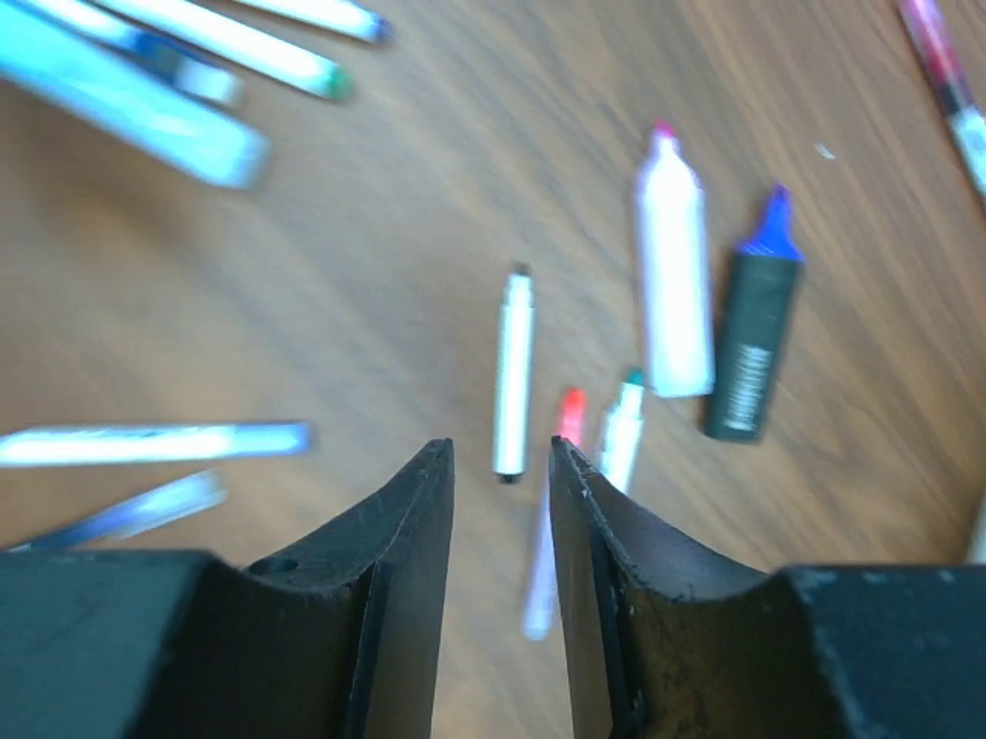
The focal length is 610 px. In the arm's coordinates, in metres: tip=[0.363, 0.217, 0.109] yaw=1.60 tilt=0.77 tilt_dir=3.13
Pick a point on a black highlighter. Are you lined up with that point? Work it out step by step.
Black highlighter: pixel (768, 265)
Where the gripper would land if lowered straight down: (492, 396)
Offset right in the image ≈ 0.103 m
Offset up in the image ≈ 0.051 m
Image right, in the arm's axes = (cos(yaw), sin(yaw)) = (cos(1.60), sin(1.60)) = (-0.029, 1.000)
Image up, in the arm's axes = (-sin(yaw), cos(yaw)) = (-1.000, -0.029)
Move = offset right × image right + offset up × image up = 0.103 × (-0.029, 1.000) + 0.051 × (-1.000, -0.029) = (-0.054, 0.102) m
Goal = tip + move = (0.363, 0.217) + (-0.054, 0.102) = (0.309, 0.319) m
Distance to move = √((-0.054)² + 0.102²) = 0.115 m
Lined up (within 0.02 m)? 0.115 ≥ 0.02, so no
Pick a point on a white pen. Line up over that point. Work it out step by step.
White pen: pixel (515, 368)
Where the gripper would land if lowered straight down: (492, 396)
Offset right in the image ≈ 0.009 m
Offset up in the image ≈ 0.012 m
Image right, in the arm's axes = (cos(yaw), sin(yaw)) = (cos(1.60), sin(1.60)) = (-0.029, 1.000)
Image up, in the arm's axes = (-sin(yaw), cos(yaw)) = (-1.000, -0.029)
Move = offset right × image right + offset up × image up = 0.009 × (-0.029, 1.000) + 0.012 × (-1.000, -0.029) = (-0.012, 0.009) m
Goal = tip + move = (0.363, 0.217) + (-0.012, 0.009) = (0.351, 0.226) m
Distance to move = √((-0.012)² + 0.009²) = 0.015 m
Lined up to begin with (within 0.02 m)? 0.015 < 0.02, so yes
